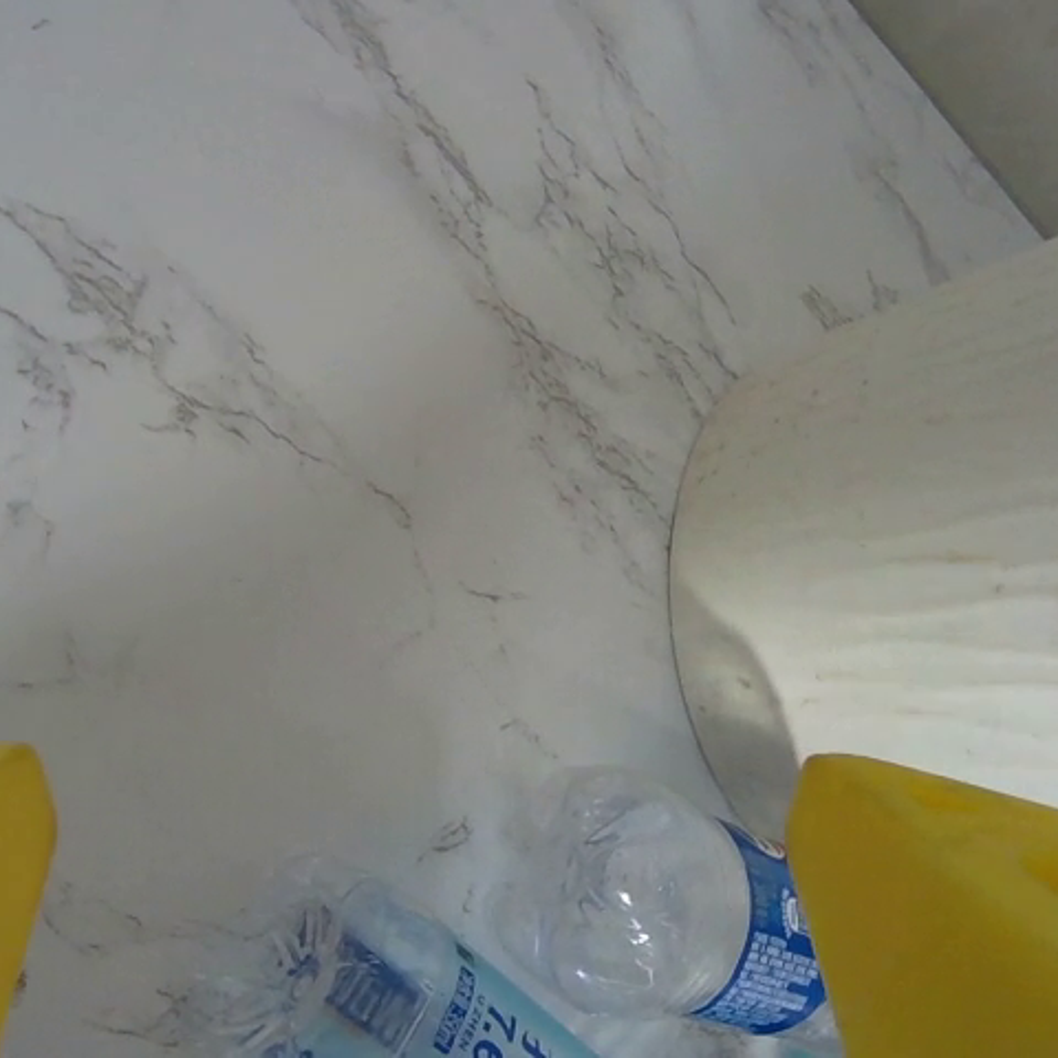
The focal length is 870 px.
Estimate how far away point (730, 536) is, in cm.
28.2
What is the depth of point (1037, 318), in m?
0.220
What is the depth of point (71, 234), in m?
0.213
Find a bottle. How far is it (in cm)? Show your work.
Position in the image: (642, 904)
Opposite edges: (658, 1015), (694, 809)
Apparent span = sqrt((694 - 658)^2 + (1015 - 809)^2) = 209 px
True span: about 5.2 cm
Distance = focal length * true span / apparent span = 870 * 5.2 / 209 = 21.6 cm
